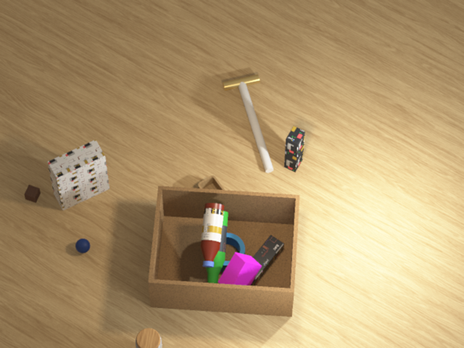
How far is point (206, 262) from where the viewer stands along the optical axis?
4519mm

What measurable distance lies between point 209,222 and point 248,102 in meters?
0.523

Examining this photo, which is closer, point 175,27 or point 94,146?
point 94,146

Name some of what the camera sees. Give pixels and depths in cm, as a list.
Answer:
- ball (83,246): 465.9 cm
- cube (32,193): 474.5 cm

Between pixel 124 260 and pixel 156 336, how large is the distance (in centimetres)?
34.5

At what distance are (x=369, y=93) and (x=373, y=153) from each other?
0.209 metres

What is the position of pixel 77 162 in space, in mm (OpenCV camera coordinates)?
(-437, -32, 4605)

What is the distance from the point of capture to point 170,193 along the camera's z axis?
4.620 metres

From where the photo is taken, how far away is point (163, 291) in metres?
4.506

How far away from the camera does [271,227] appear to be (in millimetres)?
4731

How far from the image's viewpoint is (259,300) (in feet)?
14.816

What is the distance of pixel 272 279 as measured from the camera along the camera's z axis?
465.2 cm

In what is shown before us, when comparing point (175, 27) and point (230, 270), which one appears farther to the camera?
point (175, 27)

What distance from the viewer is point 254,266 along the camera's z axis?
4.528 meters

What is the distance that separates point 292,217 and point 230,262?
27.1 centimetres

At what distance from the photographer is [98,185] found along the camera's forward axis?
4.740 m

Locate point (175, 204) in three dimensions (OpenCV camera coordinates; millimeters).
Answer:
(-163, 86, 4673)
